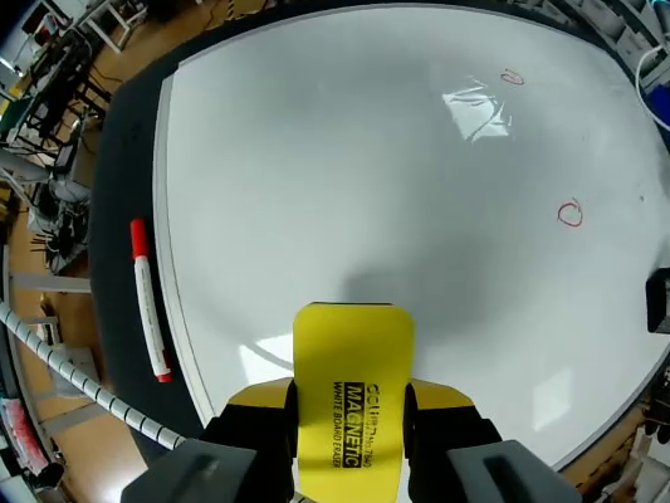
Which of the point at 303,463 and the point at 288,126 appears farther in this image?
the point at 288,126

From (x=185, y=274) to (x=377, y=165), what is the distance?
17.2 cm

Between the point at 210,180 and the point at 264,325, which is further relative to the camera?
the point at 210,180

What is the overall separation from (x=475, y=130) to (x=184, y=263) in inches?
10.52

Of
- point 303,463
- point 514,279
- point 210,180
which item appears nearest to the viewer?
point 303,463

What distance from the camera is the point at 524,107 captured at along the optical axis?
0.621 feet

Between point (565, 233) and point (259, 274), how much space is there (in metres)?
0.26

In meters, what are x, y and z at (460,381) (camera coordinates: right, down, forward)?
(0.091, 0.094, 0.161)

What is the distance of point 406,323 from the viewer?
94 millimetres

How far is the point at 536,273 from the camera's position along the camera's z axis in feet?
0.55

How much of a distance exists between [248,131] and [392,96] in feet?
0.42

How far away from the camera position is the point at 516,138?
185 millimetres

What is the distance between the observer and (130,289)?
0.20 m

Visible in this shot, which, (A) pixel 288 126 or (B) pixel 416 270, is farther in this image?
(A) pixel 288 126

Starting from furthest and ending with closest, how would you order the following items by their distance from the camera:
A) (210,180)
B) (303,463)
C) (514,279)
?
(210,180) > (514,279) > (303,463)

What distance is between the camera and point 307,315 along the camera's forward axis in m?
0.10

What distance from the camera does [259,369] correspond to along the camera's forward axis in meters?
0.17

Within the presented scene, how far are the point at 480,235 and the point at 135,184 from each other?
1.057 feet

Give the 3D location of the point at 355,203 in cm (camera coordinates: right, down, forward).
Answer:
(1.4, -3.4, 18.6)

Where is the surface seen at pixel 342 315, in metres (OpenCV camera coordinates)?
(0.003, 0.023, 0.096)

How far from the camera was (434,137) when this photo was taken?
189 millimetres

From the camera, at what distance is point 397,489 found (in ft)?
0.26

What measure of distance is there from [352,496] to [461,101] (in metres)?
0.29
